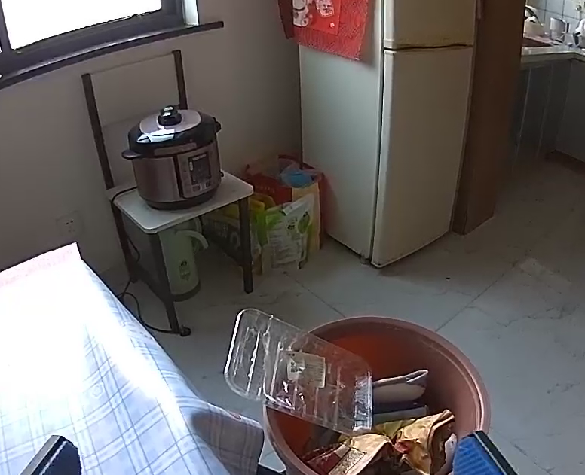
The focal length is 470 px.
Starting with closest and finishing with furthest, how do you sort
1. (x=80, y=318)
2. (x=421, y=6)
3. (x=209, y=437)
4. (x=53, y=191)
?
(x=209, y=437) → (x=80, y=318) → (x=421, y=6) → (x=53, y=191)

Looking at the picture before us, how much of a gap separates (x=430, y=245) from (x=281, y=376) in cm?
162.2

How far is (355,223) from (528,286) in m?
0.783

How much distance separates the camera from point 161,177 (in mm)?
1338

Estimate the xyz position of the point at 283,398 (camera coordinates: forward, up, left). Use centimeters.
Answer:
(47.9, -17.3, 0.9)

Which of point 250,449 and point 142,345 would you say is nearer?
point 250,449

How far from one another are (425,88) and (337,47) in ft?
1.084

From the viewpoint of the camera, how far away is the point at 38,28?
132.5 cm

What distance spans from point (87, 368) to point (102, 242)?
1.306 m

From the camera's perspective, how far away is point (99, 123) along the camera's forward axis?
147.3cm

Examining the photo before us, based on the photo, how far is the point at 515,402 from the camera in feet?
4.207

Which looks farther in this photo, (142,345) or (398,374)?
(398,374)

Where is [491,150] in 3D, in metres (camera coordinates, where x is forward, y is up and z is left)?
(1.919, 0.410, -0.886)

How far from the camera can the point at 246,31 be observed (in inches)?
66.48

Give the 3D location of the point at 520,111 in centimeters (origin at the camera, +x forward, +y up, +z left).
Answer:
(227.9, 73.0, -125.0)

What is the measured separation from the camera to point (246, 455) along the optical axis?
44.3 centimetres

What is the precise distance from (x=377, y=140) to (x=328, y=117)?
253 millimetres

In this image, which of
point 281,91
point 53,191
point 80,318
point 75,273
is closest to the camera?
point 80,318

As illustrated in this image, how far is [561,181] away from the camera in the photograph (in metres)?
2.609

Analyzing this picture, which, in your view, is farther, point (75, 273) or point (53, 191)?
point (53, 191)

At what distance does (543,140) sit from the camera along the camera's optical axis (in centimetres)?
279.2

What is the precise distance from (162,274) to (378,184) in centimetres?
81.6

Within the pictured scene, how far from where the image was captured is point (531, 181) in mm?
2587
